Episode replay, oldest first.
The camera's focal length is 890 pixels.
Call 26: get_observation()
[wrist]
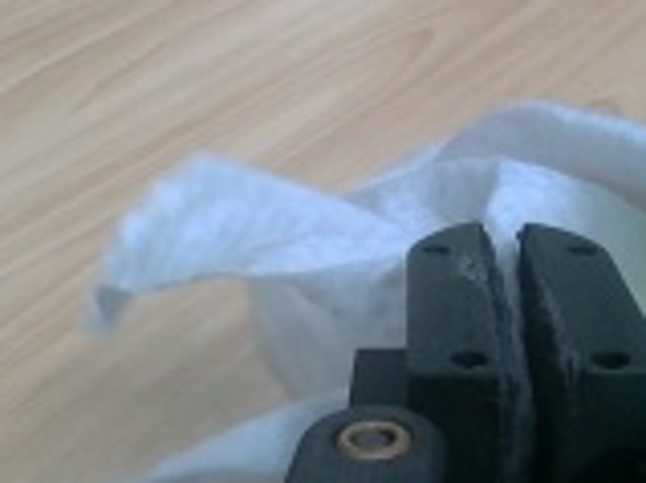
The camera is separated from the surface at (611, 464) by 0.075 m.
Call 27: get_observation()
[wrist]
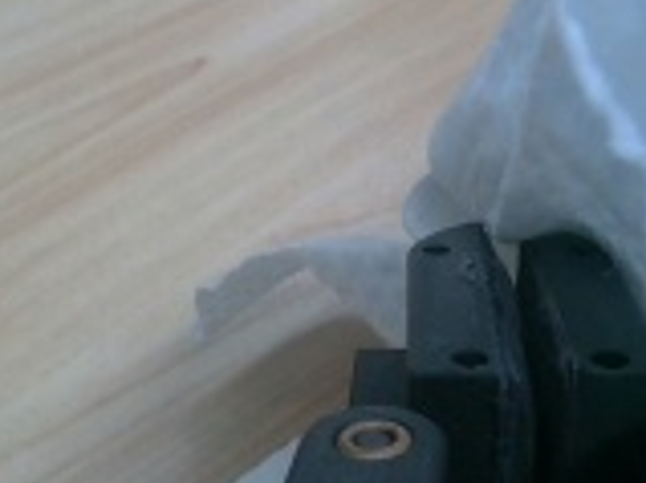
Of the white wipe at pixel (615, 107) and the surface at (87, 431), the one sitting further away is the surface at (87, 431).
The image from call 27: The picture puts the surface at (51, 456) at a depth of 0.169 m.
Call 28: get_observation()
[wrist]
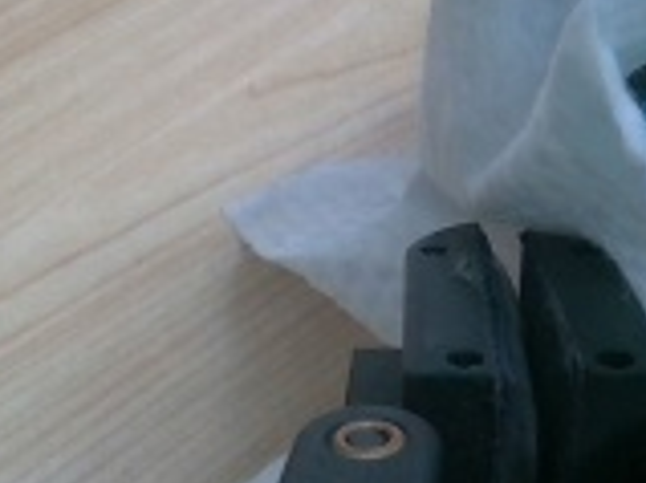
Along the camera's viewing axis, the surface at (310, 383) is 0.148 m out.
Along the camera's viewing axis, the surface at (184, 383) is 0.147 m out.
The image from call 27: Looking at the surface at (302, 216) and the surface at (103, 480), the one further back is the surface at (302, 216).
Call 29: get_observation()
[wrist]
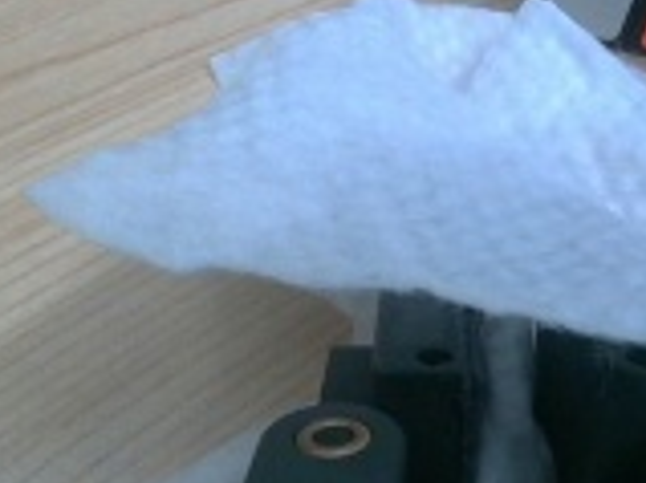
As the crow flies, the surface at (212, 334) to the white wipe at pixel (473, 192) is 0.051 m.
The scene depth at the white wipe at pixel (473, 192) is 0.086 m.
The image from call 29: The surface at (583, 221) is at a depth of 0.084 m.
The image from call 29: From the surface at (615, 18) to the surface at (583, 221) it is 0.084 m.
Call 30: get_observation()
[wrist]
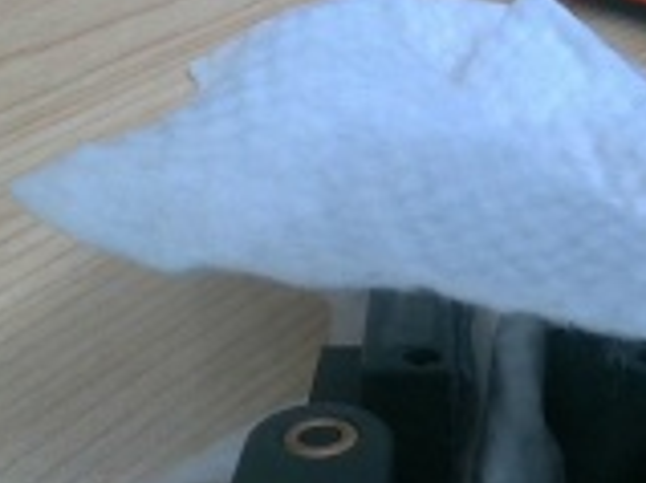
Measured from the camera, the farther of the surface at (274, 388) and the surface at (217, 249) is the surface at (274, 388).
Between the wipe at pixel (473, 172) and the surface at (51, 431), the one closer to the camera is the wipe at pixel (473, 172).
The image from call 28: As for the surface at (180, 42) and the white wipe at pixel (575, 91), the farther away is the surface at (180, 42).
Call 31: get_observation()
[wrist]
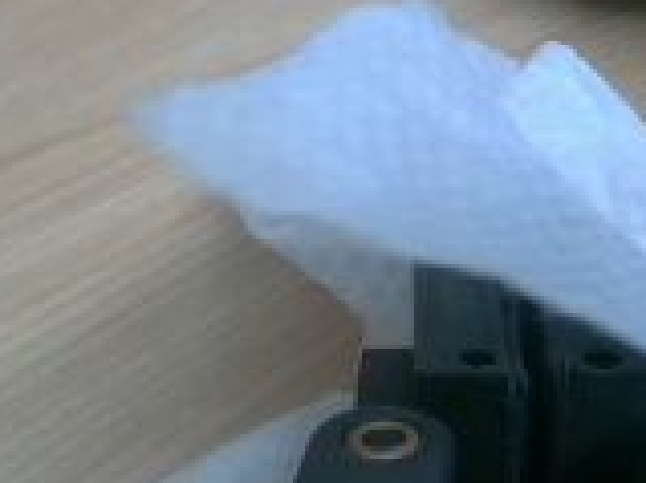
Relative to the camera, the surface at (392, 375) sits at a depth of 0.082 m.
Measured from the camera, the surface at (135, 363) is 0.134 m away.
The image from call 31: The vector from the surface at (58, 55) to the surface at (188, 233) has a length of 0.051 m.
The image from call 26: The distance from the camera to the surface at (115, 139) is 0.266 m.
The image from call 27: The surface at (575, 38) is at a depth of 0.082 m.
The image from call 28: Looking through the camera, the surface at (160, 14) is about 0.196 m away.
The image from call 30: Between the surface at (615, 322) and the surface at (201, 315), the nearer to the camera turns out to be the surface at (615, 322).
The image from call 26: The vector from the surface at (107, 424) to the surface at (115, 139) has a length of 0.093 m.
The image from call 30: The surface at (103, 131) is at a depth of 0.140 m.
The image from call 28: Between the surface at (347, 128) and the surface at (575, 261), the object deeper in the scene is the surface at (347, 128).
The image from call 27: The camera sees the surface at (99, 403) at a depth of 0.176 m.
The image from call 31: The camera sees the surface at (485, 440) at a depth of 0.077 m.
